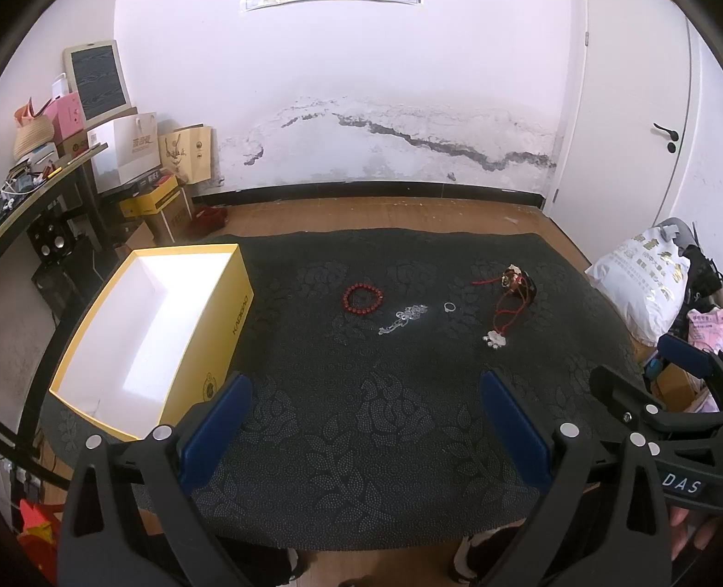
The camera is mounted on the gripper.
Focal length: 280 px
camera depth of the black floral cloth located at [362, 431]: 0.31 meters
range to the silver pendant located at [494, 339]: 0.40 meters
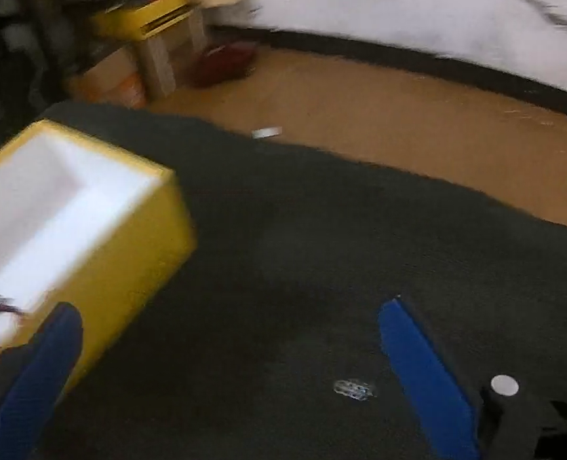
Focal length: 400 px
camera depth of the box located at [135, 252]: 0.35 meters
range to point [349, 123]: 1.29 meters
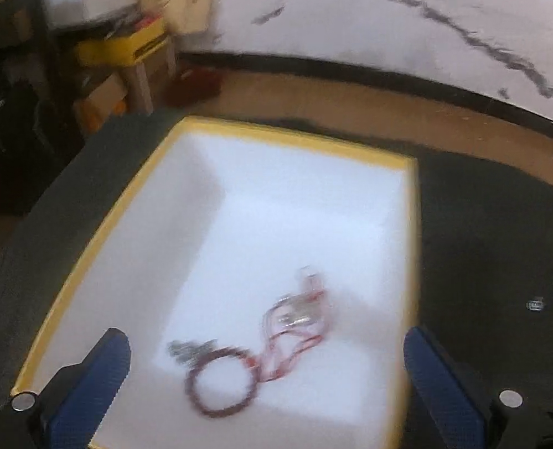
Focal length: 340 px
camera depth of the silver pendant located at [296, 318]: 0.32 meters
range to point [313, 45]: 1.45 meters
